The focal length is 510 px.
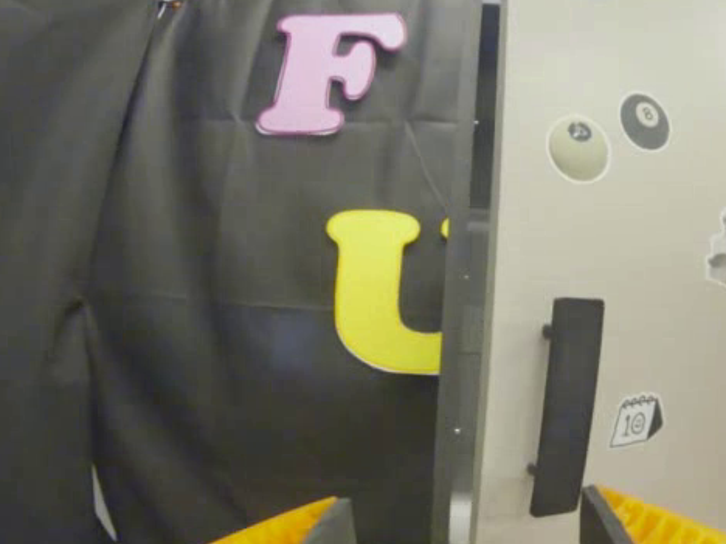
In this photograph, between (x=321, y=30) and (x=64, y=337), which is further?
(x=321, y=30)

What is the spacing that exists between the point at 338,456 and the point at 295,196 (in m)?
0.562

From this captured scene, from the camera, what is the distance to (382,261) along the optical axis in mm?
893

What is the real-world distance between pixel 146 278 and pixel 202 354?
20.0 centimetres

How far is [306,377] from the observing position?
0.892 metres

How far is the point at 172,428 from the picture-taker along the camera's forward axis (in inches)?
35.35

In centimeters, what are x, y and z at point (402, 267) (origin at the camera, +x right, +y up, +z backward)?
(7.1, 0.9, -89.8)

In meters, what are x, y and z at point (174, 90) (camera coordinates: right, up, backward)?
(-0.439, 0.441, -0.984)

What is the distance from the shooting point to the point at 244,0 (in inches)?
39.92

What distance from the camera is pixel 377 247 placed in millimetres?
897

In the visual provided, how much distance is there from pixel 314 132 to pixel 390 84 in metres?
0.197

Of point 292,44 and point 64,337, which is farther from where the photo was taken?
point 292,44

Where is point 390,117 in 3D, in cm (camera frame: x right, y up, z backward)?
(4.6, 35.2, -95.1)

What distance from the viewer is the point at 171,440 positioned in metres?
0.897

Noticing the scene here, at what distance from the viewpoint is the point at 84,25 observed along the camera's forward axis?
813mm

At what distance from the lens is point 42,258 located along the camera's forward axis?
0.793m

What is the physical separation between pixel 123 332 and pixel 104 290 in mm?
102

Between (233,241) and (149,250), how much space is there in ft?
0.592

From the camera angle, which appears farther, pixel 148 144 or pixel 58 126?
pixel 148 144

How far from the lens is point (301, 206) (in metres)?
0.930

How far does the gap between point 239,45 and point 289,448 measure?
37.81 inches
